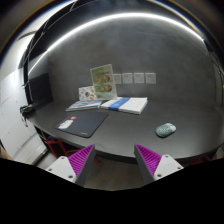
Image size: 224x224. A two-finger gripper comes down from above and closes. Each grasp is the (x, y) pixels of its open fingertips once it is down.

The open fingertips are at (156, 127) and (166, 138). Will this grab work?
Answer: Yes

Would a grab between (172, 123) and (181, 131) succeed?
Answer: No

